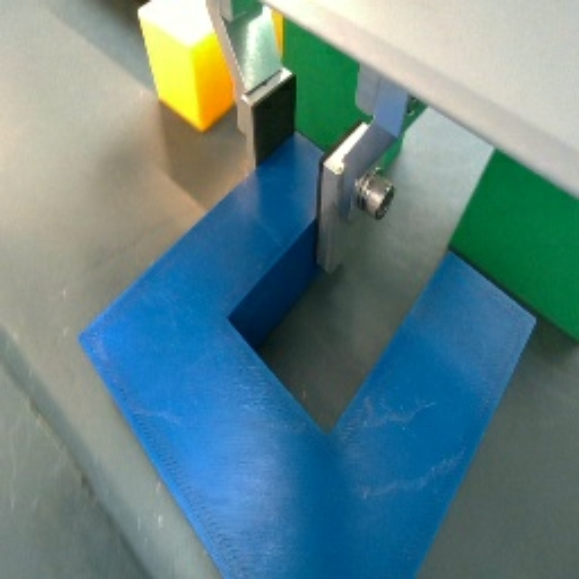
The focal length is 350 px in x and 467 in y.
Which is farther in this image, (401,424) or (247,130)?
(247,130)

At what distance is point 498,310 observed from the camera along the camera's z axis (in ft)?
0.396

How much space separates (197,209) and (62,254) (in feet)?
0.201

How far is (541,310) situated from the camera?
14.5 centimetres

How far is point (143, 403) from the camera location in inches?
4.22

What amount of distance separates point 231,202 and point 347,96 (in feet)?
0.212

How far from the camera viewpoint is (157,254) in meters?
0.157

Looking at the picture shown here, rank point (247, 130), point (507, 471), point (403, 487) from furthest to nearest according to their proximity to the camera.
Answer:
point (247, 130) > point (507, 471) > point (403, 487)

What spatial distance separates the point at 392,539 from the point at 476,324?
0.200 ft

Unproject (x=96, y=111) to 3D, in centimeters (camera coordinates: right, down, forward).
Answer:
(-10.5, -7.5, 19.6)

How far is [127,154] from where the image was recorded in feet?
0.598

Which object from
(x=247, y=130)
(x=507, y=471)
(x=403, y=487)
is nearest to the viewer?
(x=403, y=487)

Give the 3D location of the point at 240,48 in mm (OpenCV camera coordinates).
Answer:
(-16, -68, 132)

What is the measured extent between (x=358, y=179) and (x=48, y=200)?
0.146 meters

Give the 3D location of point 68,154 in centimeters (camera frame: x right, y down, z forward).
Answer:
(-11.1, -5.2, 18.2)

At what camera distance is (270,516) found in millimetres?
93

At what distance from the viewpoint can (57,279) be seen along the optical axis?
15.0 cm

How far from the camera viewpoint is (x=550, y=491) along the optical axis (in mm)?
119

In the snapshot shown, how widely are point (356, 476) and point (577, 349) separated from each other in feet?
0.359

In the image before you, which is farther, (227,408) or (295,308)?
(295,308)

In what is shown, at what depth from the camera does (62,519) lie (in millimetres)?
100

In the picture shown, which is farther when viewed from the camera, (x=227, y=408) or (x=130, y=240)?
(x=130, y=240)

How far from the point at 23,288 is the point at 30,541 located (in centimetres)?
8.7
